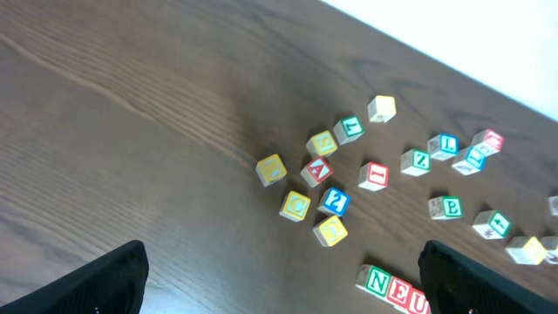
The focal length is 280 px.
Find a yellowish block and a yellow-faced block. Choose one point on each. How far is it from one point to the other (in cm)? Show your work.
Yellowish block: at (382, 110), depth: about 43.6 cm
Yellow-faced block: at (320, 145), depth: about 39.9 cm
Gap across the image: about 11.5 cm
Depth gap = 43.6 - 39.9 = 3.7 cm
Distance = sqrt(gap across the image^2 + depth gap^2) = sqrt(11.5^2 + 3.7^2) = 12.1 cm
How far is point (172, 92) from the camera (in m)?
0.416
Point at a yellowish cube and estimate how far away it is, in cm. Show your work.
Location: (270, 167)
Edges: (258, 176), (282, 164)
Apparent span = sqrt((282 - 258)^2 + (176 - 164)^2) = 27 px
Real span: about 3.6 cm
Distance = focal length * real span / apparent span = 280 * 3.6 / 27 = 37.3 cm
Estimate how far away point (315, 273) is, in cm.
37.5
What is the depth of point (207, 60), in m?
0.442
